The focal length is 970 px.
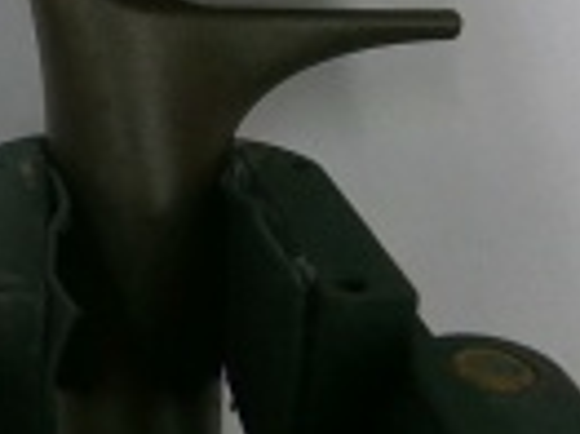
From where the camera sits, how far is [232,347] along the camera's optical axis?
9.2 centimetres

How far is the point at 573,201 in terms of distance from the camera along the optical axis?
13.6 cm

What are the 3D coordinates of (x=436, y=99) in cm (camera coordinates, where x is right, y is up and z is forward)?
(1.7, 1.5, 12.7)

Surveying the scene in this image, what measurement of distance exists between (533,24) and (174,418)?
70 millimetres

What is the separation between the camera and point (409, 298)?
0.076 metres

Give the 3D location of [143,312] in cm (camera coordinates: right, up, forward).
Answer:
(-1.4, -0.9, 9.1)

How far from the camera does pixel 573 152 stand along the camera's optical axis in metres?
0.135

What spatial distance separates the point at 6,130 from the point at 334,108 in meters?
0.040

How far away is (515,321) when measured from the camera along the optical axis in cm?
13.5

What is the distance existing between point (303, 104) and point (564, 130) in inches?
1.42

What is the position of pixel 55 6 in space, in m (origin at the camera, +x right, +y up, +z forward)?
(-0.022, 0.020, 0.087)

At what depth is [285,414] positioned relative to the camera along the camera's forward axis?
7.9cm

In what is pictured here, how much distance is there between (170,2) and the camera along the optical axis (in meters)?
0.089

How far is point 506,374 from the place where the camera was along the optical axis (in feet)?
0.245

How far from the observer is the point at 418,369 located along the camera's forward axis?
74 mm

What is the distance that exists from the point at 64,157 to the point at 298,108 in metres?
0.036
